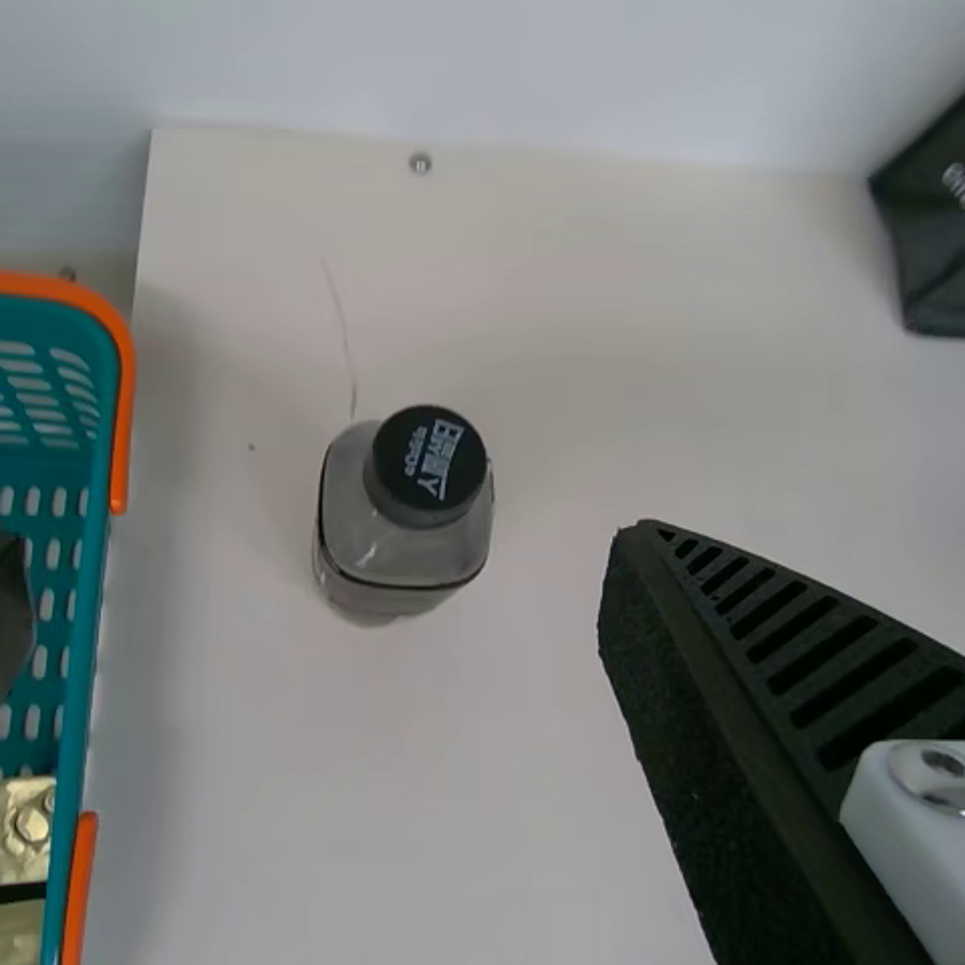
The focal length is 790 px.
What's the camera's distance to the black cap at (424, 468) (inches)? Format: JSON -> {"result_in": 10.1}
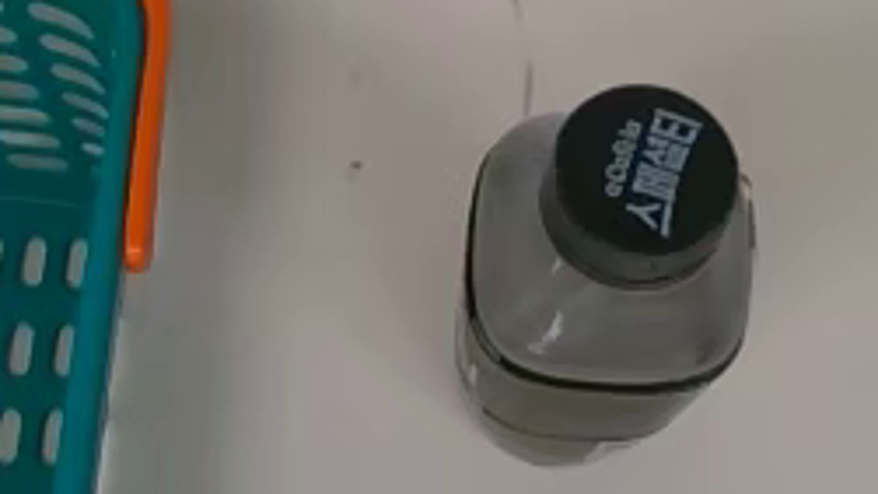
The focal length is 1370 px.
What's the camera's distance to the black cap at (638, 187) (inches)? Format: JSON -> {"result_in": 10.8}
